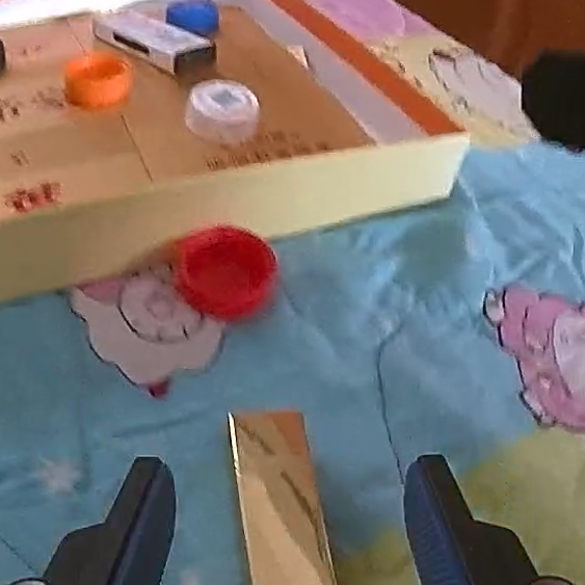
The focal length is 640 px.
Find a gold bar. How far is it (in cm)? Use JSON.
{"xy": [291, 573], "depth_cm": 12.6}
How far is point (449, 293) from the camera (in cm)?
21.5
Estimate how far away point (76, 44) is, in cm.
30.5
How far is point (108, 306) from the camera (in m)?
0.19
